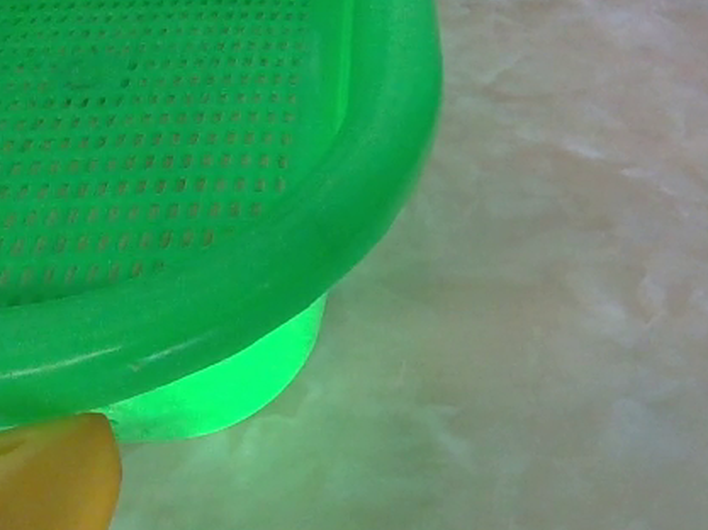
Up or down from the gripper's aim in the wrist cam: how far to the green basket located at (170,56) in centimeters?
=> For the arm to point straight at the green basket, its up/down shift in the gripper's own frame is 0.4 centimetres up.
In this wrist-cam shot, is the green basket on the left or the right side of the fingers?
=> Horizontally, the green basket is offset from the gripper to the left.
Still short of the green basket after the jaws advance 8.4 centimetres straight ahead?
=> yes
